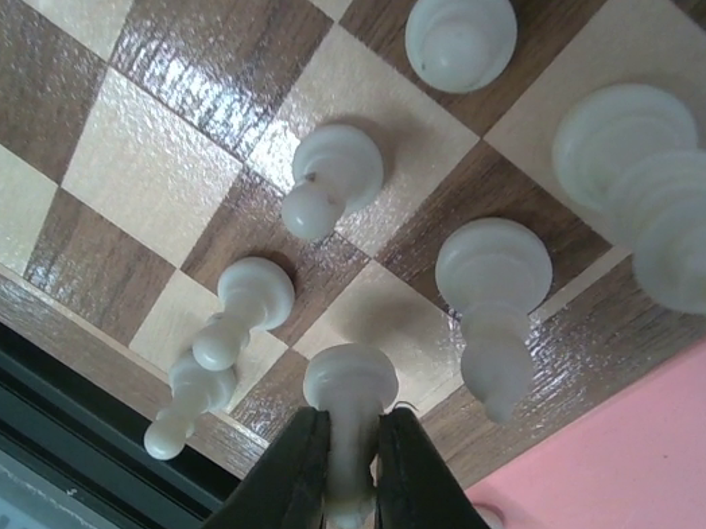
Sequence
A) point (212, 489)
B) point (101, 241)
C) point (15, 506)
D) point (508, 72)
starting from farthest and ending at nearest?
point (15, 506)
point (212, 489)
point (101, 241)
point (508, 72)

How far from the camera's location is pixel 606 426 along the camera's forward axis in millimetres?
137

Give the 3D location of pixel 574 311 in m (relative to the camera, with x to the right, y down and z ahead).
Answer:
(0.041, 0.009, 0.098)

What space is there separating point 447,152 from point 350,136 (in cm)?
1.7

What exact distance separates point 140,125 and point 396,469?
76 millimetres

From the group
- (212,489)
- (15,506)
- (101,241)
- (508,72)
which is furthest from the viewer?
(15,506)

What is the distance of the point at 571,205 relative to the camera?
0.089 m

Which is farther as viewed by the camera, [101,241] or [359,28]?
[101,241]

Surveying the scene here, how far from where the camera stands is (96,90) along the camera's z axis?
0.096 metres

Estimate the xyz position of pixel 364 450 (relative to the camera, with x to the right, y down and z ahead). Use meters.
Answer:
(0.002, 0.031, 0.088)

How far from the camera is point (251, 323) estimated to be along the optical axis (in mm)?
100

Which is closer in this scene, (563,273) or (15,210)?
(563,273)

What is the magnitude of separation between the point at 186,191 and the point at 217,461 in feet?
0.261

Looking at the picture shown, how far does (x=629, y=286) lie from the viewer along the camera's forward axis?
94 millimetres

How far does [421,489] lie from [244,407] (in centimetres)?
7.7

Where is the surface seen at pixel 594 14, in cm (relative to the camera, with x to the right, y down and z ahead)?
(3.5, -3.6, 7.4)

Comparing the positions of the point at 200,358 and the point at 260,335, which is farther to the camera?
the point at 260,335

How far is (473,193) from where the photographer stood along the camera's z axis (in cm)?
9.1

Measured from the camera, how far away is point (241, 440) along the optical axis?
138mm

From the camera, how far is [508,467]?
0.499 feet

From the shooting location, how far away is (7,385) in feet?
0.650

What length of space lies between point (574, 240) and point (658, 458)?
83 millimetres

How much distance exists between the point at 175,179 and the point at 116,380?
64 mm
